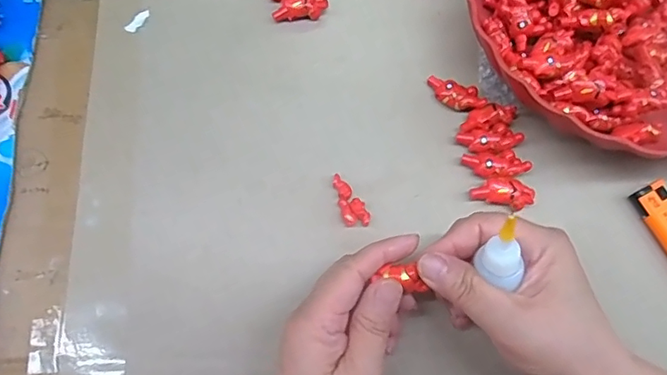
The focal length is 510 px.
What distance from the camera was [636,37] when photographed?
1.128 feet

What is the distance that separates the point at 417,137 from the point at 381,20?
3.91 inches

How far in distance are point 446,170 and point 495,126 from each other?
0.045m

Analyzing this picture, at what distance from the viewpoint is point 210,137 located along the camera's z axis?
1.124ft

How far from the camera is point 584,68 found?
1.112 feet

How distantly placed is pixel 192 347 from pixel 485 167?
21.3cm

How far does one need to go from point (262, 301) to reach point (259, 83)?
0.503 ft

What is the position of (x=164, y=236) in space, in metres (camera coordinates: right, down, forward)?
(-0.106, 0.030, 0.317)

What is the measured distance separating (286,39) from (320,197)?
0.410 ft

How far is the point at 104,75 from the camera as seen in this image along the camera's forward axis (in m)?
0.358

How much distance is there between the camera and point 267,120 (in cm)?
35.0

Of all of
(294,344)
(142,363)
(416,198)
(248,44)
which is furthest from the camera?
(248,44)

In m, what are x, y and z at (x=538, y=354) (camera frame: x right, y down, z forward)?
(0.096, 0.078, 0.236)

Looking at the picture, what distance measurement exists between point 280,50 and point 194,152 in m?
0.098

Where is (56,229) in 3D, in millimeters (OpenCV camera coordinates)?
(-173, 26, 318)

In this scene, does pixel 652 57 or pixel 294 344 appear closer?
pixel 294 344

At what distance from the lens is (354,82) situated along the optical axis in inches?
14.20

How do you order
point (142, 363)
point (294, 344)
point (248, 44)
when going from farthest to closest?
point (248, 44) → point (142, 363) → point (294, 344)

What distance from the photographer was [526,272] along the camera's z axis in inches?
9.76

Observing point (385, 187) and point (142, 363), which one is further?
point (385, 187)

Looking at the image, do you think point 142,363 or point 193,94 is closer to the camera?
point 142,363

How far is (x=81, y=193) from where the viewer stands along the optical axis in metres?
0.326

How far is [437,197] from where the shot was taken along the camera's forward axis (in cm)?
33.2
